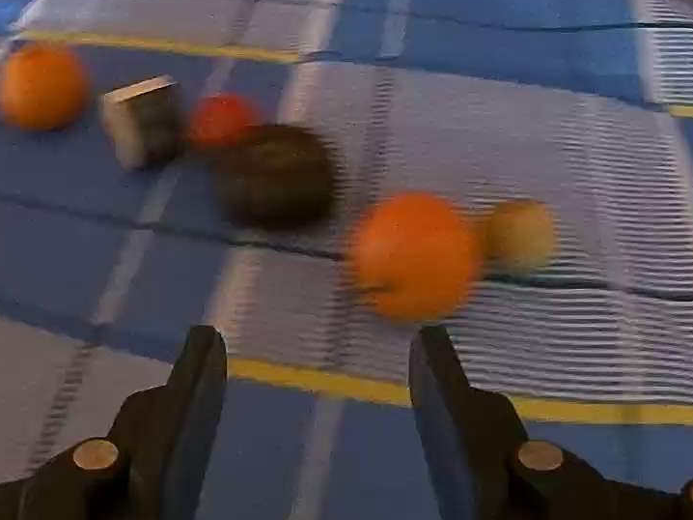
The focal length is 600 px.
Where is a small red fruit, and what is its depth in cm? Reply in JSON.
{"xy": [220, 119], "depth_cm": 22.3}
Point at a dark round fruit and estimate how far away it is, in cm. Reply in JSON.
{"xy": [274, 173], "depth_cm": 20.1}
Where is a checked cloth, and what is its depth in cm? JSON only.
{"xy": [523, 50], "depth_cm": 27.9}
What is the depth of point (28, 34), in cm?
30.2
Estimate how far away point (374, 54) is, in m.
0.278
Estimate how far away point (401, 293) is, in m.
0.166
